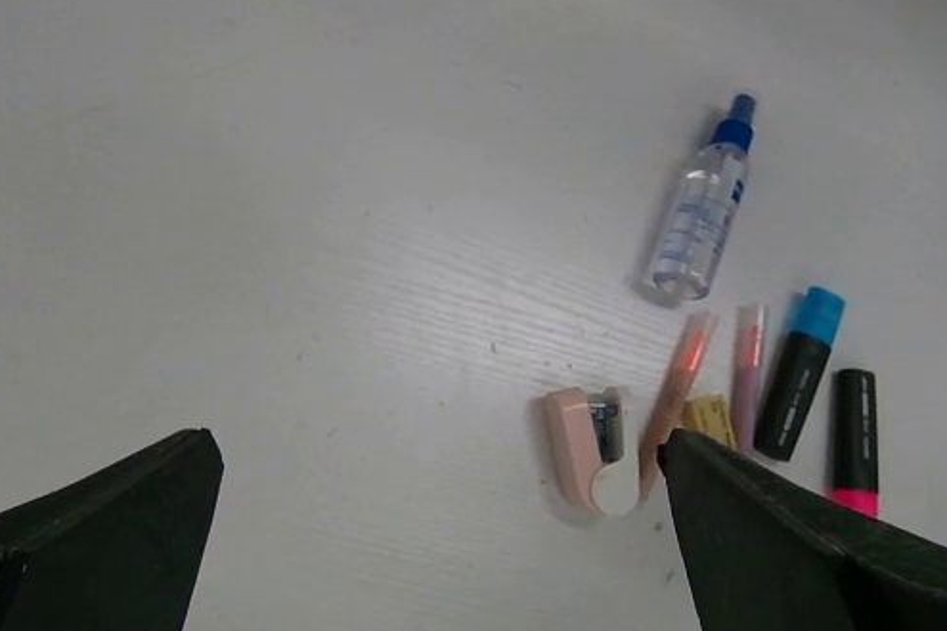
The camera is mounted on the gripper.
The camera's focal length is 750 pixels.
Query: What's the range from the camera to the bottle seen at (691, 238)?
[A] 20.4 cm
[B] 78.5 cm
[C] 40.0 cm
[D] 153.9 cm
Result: C
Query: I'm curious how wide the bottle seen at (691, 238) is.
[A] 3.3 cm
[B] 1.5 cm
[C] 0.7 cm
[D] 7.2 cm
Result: A
